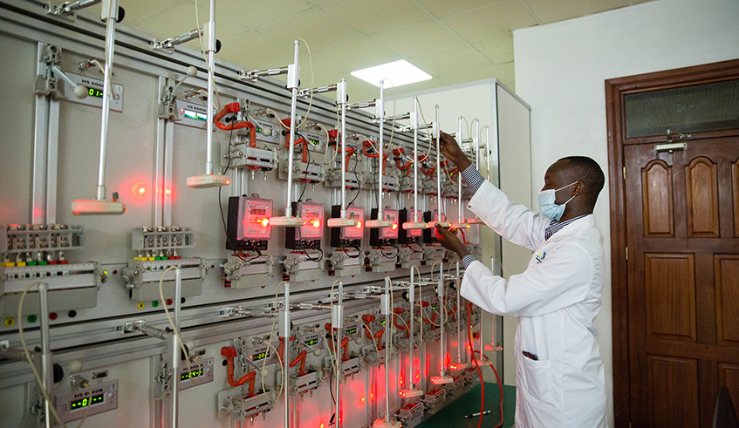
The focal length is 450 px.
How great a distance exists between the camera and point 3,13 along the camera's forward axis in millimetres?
1196

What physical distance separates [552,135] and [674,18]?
1.19 meters

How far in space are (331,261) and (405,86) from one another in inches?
153

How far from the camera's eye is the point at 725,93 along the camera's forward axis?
327 cm

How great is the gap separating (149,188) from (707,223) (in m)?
3.61

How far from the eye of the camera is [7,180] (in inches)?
49.1

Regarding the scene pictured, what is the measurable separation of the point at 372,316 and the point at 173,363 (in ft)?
3.94

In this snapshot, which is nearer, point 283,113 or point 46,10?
point 46,10

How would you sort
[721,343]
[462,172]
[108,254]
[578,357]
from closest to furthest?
[108,254]
[578,357]
[462,172]
[721,343]

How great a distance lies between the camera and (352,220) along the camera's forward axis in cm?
183

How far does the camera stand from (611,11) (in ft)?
12.1

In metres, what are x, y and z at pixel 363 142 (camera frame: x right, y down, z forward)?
(-0.03, -0.38, 2.44)

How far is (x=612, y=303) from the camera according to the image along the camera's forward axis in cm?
350

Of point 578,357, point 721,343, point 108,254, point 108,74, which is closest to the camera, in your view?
point 108,74

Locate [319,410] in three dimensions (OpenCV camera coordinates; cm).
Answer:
(-23, 90, 209)

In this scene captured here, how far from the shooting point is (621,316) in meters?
3.47

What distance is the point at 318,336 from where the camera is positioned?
2.06m

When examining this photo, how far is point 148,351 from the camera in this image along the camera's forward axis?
4.82 feet

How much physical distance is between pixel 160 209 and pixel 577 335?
169cm

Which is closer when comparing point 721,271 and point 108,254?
point 108,254

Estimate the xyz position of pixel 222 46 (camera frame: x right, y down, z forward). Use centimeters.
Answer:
(-143, -164, 444)

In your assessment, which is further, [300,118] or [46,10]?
[300,118]

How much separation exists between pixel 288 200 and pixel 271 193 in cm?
43
